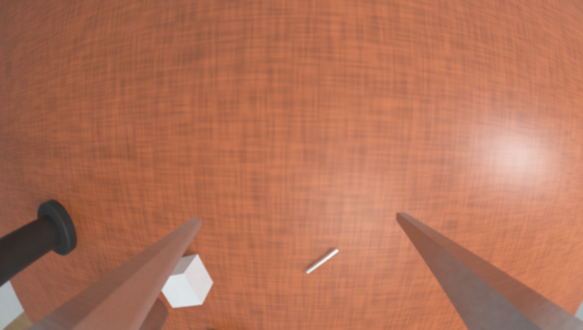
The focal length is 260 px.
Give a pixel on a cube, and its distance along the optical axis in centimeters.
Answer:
[188,282], 23.8 centimeters

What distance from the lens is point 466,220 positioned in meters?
0.26

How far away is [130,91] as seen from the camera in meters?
0.24

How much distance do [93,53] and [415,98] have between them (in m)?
0.38

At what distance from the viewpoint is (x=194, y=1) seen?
0.22 metres

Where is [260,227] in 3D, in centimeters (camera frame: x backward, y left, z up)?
(-26.8, 3.3, -6.7)

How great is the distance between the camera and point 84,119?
25.3 centimetres

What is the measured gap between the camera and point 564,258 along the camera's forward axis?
0.27 m

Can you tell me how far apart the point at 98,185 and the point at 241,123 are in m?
0.21

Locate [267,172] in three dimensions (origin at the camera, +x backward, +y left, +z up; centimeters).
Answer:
(-25.6, 2.4, -0.7)

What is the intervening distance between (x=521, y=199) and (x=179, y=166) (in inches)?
17.08

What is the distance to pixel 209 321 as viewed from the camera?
0.984 ft

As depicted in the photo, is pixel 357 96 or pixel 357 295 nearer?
pixel 357 96

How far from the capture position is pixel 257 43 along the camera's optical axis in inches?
9.13

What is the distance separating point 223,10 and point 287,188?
7.70 inches

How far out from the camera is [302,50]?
23.2cm
